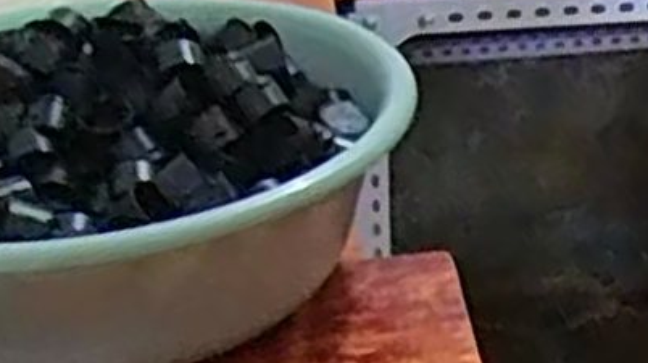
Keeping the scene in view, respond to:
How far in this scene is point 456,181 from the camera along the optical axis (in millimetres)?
1649

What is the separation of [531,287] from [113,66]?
50.67 inches

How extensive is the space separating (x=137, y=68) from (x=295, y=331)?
138 millimetres

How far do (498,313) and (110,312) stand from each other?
1.321 meters

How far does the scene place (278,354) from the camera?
528mm

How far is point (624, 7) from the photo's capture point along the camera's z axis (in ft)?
3.432

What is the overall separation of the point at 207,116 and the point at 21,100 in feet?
0.287

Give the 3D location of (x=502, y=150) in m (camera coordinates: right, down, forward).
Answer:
(0.246, -0.042, 1.665)

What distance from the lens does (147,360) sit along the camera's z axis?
1.646 feet

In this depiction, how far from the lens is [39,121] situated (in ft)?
1.753

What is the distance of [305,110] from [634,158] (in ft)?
4.216

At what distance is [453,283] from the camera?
1.880ft

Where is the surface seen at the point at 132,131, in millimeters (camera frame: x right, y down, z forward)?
(-83, -22, 527)

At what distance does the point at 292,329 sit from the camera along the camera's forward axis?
53.6 centimetres

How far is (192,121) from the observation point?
527 millimetres

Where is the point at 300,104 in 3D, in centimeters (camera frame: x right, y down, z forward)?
(-1.1, -3.6, 57.3)

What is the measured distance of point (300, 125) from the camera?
544mm
